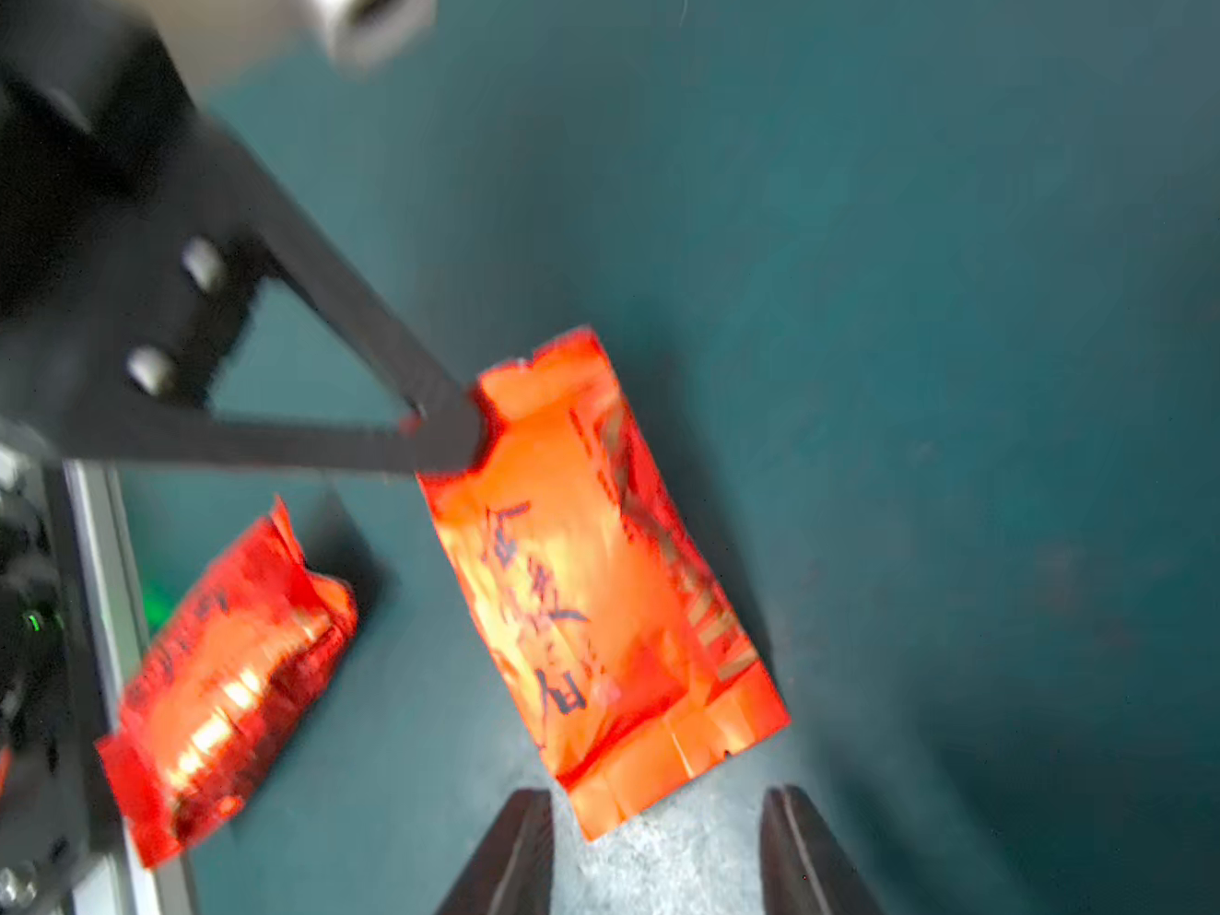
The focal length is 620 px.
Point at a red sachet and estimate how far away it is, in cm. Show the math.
Location: (244, 654)
Edges: (153, 643), (289, 735)
Apparent size = sqrt((289 - 153)^2 + (735 - 643)^2) = 164 px
True size: about 5.5 cm
Depth = focal length * true size / apparent size = 620 * 5.5 / 164 = 20.8 cm
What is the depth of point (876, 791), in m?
0.139
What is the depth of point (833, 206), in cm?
18.7
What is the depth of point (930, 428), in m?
0.157
